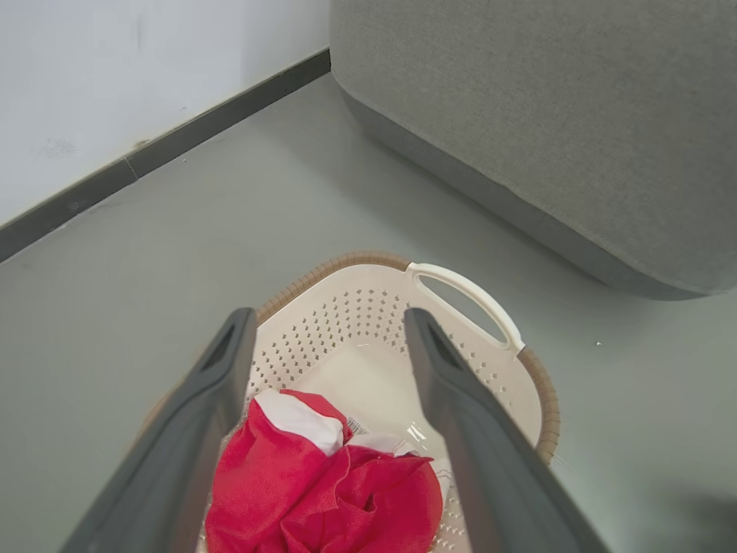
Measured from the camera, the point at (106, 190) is 59.7 cm away.
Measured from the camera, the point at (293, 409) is 33.9 cm away.
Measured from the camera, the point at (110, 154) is 57.1 cm away.
